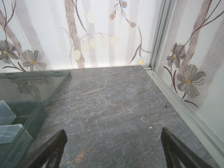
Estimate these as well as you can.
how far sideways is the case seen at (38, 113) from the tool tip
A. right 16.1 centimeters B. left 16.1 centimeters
B
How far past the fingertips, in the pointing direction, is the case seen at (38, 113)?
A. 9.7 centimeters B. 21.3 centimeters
A
